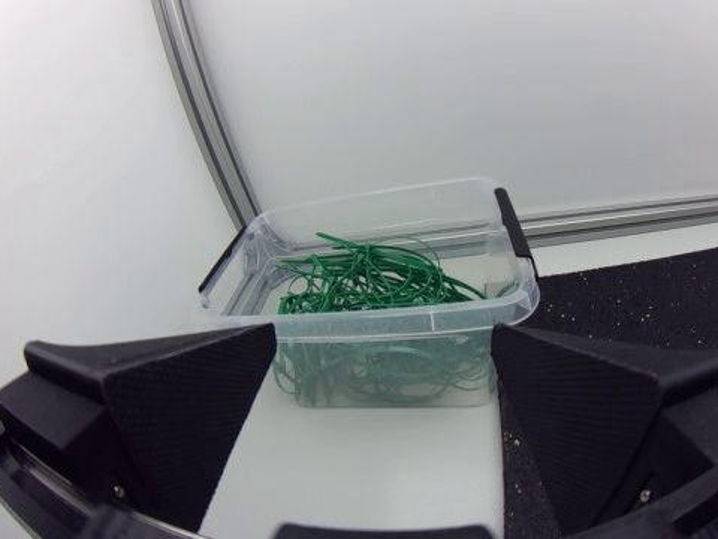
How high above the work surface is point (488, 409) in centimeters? 0.0 cm
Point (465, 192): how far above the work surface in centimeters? 16.3 cm
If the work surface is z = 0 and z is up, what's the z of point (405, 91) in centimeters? 25.6 cm
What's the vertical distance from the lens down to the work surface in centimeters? 32.7 cm
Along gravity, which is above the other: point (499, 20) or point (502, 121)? Point (499, 20)
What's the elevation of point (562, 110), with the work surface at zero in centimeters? 20.2 cm
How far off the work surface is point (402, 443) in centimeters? 0.0 cm
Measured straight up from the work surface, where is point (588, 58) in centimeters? 28.1 cm
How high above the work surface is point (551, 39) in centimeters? 30.9 cm
